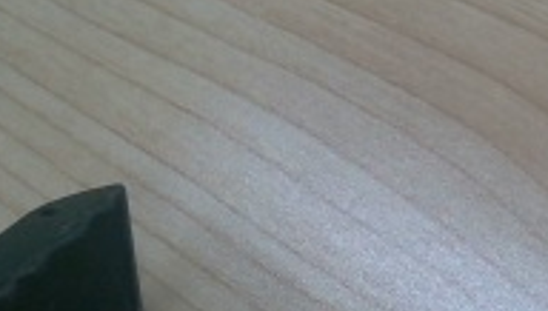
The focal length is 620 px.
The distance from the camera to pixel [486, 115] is 0.107 metres.
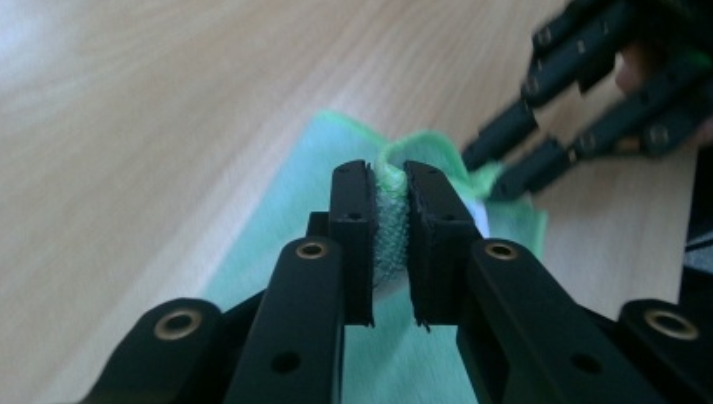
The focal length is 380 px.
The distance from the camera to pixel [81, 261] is 0.158 metres.
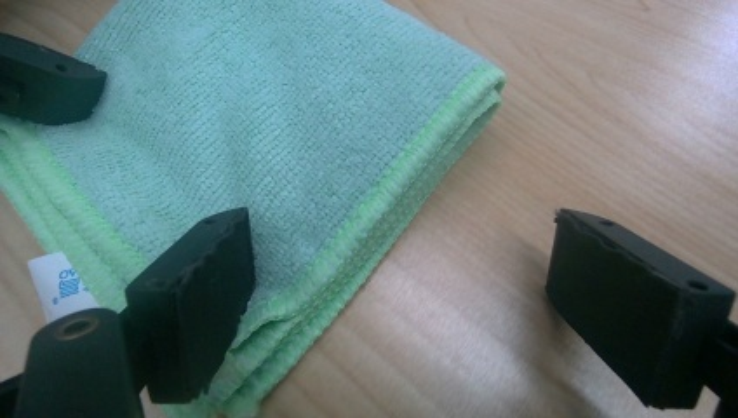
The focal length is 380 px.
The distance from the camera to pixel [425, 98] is 0.090 metres.
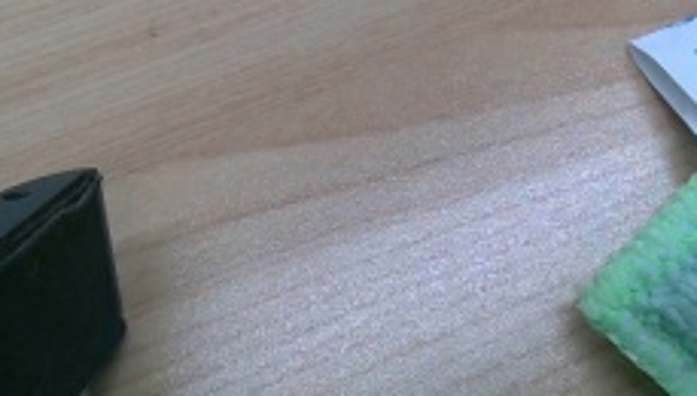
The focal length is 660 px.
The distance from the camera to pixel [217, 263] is 0.100 metres.
